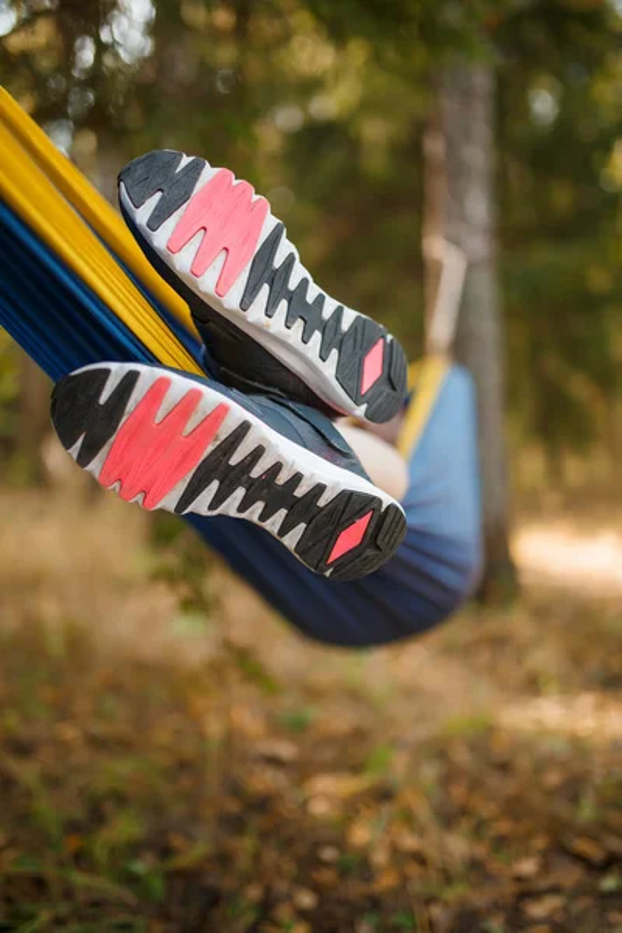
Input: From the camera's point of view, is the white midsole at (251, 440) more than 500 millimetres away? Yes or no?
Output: Yes
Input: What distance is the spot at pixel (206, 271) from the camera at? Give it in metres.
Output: I'd estimate 0.872 metres.
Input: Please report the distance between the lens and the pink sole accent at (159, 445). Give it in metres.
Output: Around 0.821 metres.
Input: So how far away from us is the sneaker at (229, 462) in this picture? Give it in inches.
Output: Around 33.3 inches.
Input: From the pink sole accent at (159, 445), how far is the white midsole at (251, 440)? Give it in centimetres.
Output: Around 6.6 centimetres.
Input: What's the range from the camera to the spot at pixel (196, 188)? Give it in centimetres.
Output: Somewhere near 87.1 centimetres.
